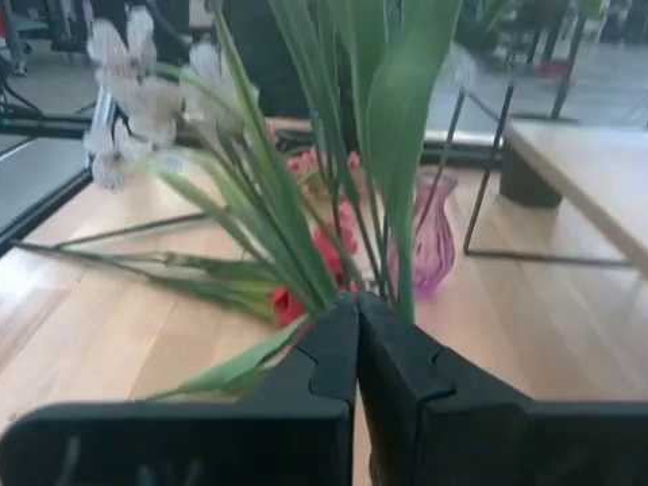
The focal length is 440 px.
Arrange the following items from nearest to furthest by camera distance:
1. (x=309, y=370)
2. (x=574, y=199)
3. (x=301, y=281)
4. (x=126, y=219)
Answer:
(x=309, y=370) < (x=301, y=281) < (x=574, y=199) < (x=126, y=219)

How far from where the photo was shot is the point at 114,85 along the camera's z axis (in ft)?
0.548

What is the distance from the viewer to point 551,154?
324 millimetres

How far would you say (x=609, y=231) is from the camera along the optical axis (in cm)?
24.2

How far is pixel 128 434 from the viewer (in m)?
0.033

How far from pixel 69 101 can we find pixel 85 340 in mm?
3811

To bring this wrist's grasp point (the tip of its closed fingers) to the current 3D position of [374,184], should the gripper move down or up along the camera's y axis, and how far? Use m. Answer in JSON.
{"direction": "up", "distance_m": 0.036}

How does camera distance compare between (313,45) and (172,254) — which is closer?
(313,45)

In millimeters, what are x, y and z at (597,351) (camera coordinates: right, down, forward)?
(225, 89, 361)

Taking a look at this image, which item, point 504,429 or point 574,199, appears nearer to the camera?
point 504,429

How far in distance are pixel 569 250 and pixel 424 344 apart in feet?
1.630

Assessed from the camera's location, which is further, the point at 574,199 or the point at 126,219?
the point at 126,219

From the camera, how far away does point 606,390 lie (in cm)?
32.6

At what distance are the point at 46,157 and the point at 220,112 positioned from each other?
9.797 feet

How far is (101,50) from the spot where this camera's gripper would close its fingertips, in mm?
142

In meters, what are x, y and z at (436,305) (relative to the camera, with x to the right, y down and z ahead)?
(0.102, 0.057, 0.398)

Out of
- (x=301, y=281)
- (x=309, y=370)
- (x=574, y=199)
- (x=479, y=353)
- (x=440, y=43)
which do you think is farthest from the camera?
(x=479, y=353)

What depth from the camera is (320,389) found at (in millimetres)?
61

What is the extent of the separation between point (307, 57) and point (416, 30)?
1.29 inches

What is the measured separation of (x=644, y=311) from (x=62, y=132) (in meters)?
0.803

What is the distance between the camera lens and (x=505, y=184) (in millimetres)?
605

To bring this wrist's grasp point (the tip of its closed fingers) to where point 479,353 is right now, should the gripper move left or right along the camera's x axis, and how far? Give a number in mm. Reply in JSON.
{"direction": "right", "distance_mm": 115}

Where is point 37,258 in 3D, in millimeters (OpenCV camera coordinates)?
(-275, 15, 412)

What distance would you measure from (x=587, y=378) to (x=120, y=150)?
1.171 feet

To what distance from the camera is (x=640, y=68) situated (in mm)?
3645

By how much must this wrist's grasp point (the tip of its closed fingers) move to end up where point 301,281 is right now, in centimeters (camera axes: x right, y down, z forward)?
(-1.6, -0.5, 3.7)

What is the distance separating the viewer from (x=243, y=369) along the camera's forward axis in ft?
0.967
